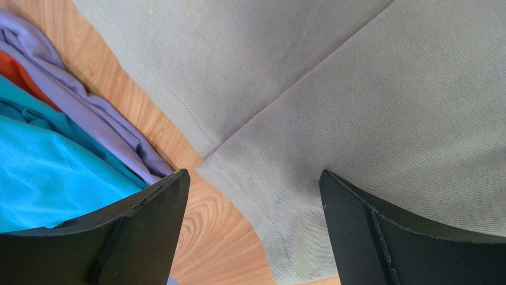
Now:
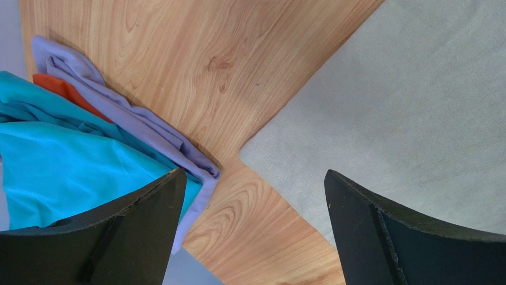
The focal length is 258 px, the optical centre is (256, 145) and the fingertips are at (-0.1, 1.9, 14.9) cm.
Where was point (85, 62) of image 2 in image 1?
[40, 39]
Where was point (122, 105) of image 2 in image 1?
[78, 92]
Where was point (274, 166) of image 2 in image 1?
[234, 183]
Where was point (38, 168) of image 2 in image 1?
out of view
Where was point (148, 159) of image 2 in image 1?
[94, 158]
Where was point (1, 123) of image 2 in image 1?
out of view
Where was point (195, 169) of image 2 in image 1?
[147, 175]
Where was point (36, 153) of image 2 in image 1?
out of view
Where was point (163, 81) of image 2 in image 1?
[119, 70]
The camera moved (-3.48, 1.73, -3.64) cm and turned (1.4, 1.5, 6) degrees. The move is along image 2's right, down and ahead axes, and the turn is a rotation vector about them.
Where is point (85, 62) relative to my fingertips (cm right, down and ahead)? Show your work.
Match in image 1: (40, 39)
Lens distortion: small
Corrected for the turn = (40, 39) rotated by (-1.4, -1.5, -6) degrees = (20, 68)
Shift in x = 20 - 85 = -65 px
Pixels from centre = 20 - 256 = -236 px
Depth = (focal length × move right - pixels from centre × move ahead) / shift = (258 × (-3.48) - (-236) × (-3.64)) / (-65) = (-897.84 - 859.04) / (-65) = -1756.88 / (-65) = 27.0 cm
Right of the camera ≈ -18.2 cm
Down from the camera ≈ -8.8 cm
Offset = (right, down, depth) - fingertips = (-18.2, -8.8, 27.0) - (-0.1, 1.9, 14.9) = (-18.1, -10.7, 12.1) cm
Would closing now pinch that exact spot? no
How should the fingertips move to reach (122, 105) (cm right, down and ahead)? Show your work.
Match in image 1: (78, 92)
Lens distortion: small
Corrected for the turn = (78, 92) rotated by (-1.4, -1.5, -6) degrees = (64, 117)
Shift in x = 64 - 122 = -58 px
Pixels from centre = 64 - 256 = -192 px
Depth = (focal length × move right - pixels from centre × move ahead) / shift = (258 × (-3.48) - (-192) × (-3.64)) / (-58) = (-897.84 - 698.88) / (-58) = -1596.72 / (-58) = 27.5 cm
Right of the camera ≈ -14.4 cm
Down from the camera ≈ -4.3 cm
Offset = (right, down, depth) - fingertips = (-14.4, -4.3, 27.5) - (-0.1, 1.9, 14.9) = (-14.3, -6.2, 12.6) cm
Would closing now pinch that exact spot? no
